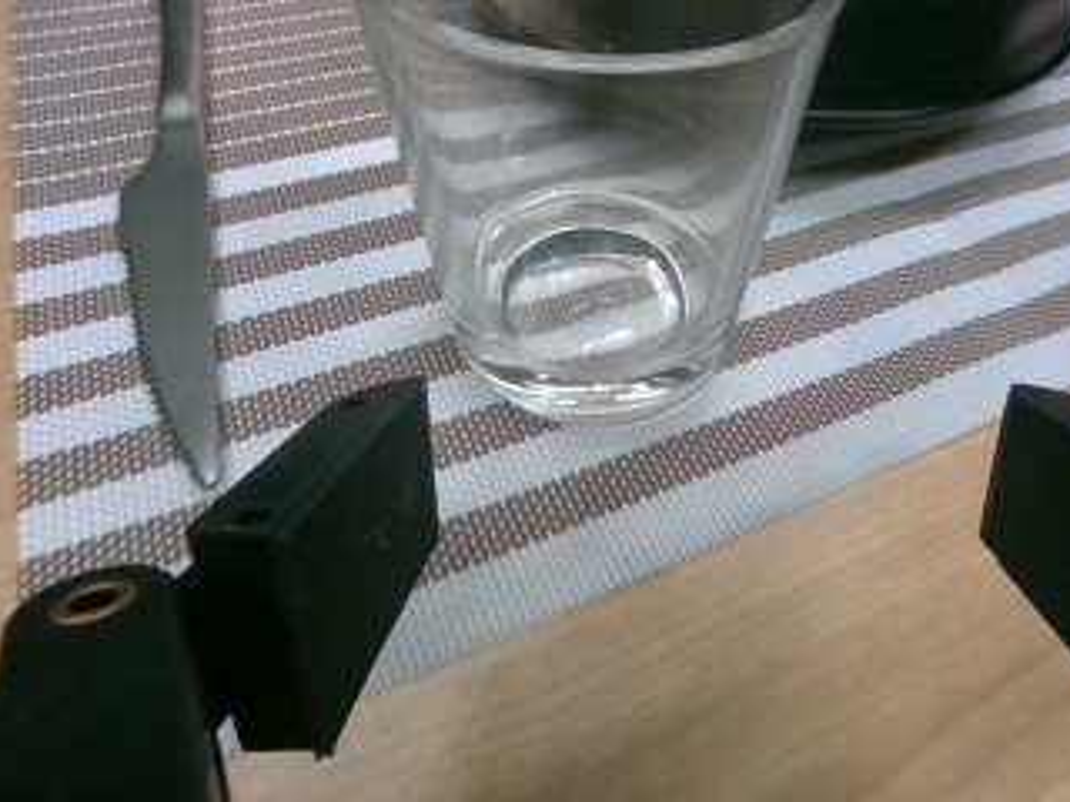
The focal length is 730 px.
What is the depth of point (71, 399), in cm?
15.2
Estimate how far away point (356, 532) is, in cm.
7.7
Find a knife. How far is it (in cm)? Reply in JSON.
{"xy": [165, 208], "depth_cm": 18.3}
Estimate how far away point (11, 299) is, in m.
0.17
